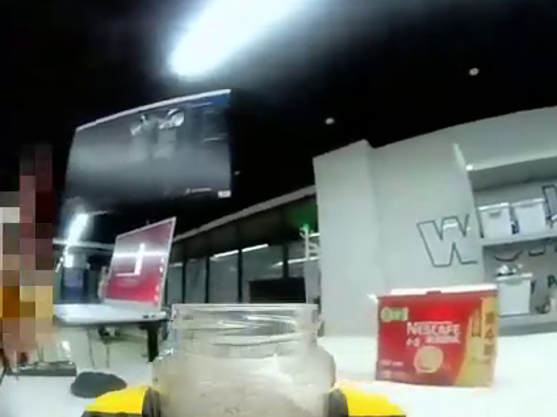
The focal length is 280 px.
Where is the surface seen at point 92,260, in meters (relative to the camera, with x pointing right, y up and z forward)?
(-3.225, -0.788, 4.001)

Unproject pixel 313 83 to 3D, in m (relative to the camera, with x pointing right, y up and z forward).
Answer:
(0.319, 1.092, 2.218)

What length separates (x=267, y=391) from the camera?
0.222 feet

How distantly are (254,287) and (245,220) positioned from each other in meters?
1.18

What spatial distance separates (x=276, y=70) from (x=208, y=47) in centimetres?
60.3

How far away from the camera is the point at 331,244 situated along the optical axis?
2792 mm

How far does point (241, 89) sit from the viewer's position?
2259 millimetres

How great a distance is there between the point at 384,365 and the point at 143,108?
95.4 cm

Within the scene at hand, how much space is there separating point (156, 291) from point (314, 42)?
1999 millimetres

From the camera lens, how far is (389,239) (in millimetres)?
2636

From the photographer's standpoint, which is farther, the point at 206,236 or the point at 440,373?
the point at 206,236

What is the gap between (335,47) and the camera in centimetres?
185.9

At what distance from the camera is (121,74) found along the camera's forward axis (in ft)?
6.01

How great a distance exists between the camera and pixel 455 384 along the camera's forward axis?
336 mm

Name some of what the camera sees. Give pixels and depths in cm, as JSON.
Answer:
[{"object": "cup", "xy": [243, 413], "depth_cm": 6.3}, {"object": "laptop", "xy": [122, 289], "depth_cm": 69.1}]

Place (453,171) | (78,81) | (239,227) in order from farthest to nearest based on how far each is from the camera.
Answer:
(239,227)
(453,171)
(78,81)

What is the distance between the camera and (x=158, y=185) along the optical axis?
0.71m

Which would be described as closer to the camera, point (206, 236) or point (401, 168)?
point (401, 168)
